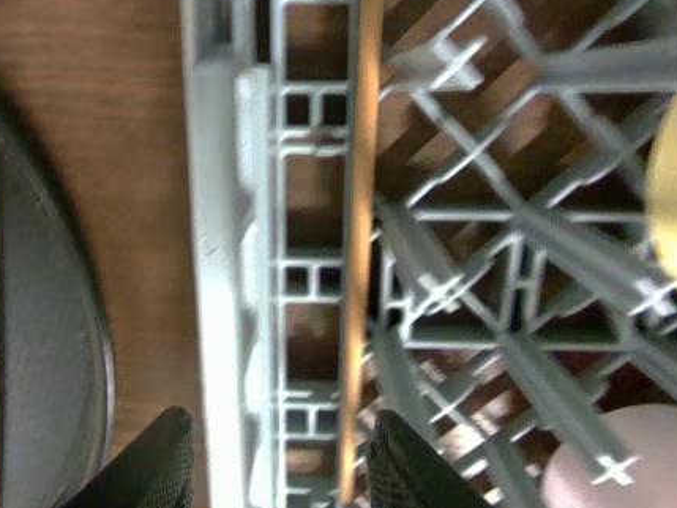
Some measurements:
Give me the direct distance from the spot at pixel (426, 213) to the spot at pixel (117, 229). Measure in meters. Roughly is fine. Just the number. 0.13
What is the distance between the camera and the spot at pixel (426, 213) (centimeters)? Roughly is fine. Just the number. 20
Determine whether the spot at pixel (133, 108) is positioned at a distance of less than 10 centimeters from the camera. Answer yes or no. no
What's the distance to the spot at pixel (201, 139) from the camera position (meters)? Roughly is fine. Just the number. 0.11
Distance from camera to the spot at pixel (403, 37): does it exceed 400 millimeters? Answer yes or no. no
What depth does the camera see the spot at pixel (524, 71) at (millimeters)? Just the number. 197
